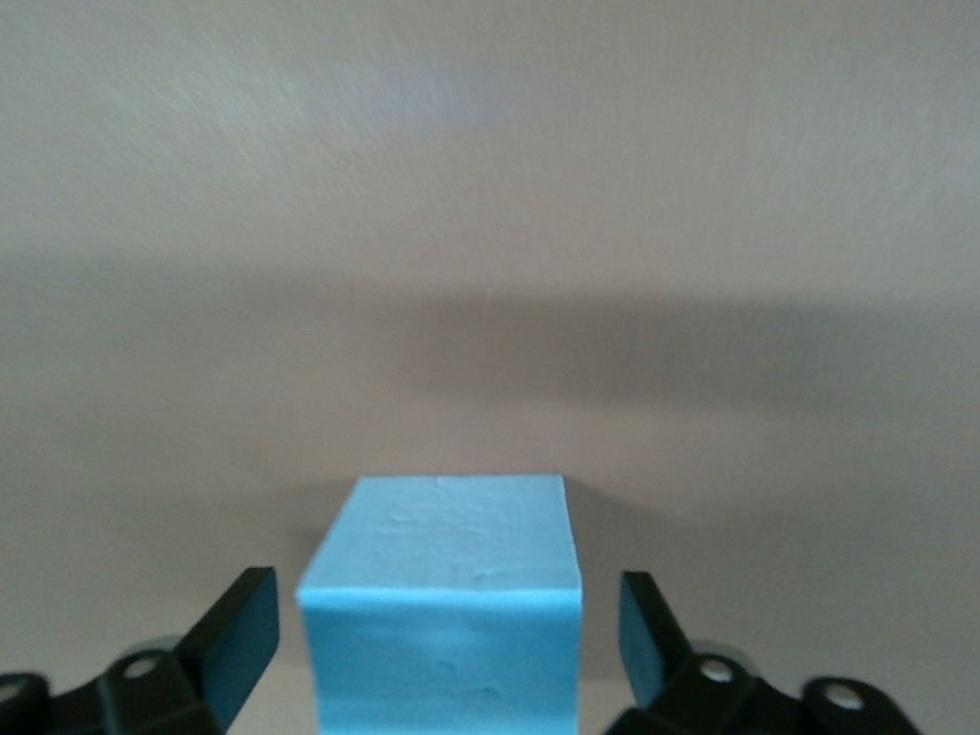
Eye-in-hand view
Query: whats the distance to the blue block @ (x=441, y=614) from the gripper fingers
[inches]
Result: 1.7 inches
